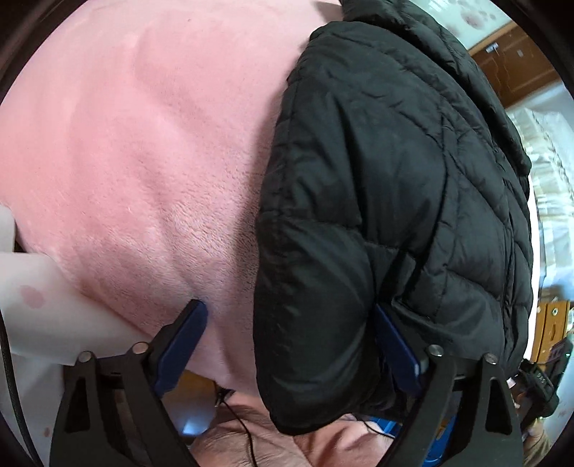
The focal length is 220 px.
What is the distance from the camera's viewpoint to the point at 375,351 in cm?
9.1

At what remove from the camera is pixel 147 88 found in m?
0.078

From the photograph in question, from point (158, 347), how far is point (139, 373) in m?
0.014

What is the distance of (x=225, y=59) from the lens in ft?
0.305

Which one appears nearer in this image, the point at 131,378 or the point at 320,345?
the point at 131,378

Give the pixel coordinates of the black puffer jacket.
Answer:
(394, 200)

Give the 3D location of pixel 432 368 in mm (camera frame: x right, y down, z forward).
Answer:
(50, 43, 54)

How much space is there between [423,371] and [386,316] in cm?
3.1

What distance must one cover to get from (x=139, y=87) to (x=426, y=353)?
0.179 metres

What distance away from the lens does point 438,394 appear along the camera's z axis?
41mm

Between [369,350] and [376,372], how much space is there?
1.4cm

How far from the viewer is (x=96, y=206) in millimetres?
74

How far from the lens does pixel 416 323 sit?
0.089 m

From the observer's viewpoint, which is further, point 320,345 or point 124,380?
point 320,345

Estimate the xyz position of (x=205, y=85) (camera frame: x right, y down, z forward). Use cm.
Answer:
(-4.2, -8.3, 8.9)

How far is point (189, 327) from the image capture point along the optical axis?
0.262 ft

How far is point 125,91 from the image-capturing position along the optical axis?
7.4 centimetres
